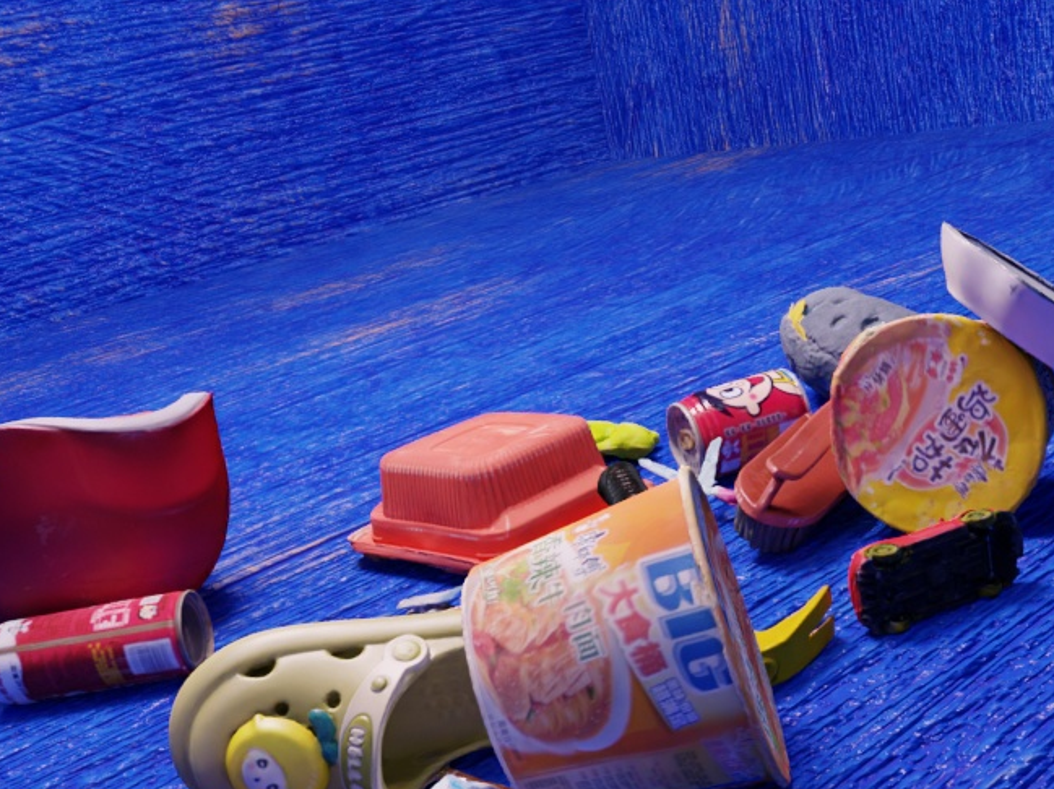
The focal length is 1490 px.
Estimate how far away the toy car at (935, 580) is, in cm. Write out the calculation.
Endpoints: (850, 597), (1022, 542)
Physical size ~ 9.9 cm
Size in the image = sqrt((1022 - 850)**2 + (597 - 542)**2) = 181 px
Depth = focal length * physical size / size in the image = 1490 * 9.9 / 181 = 81.5 cm
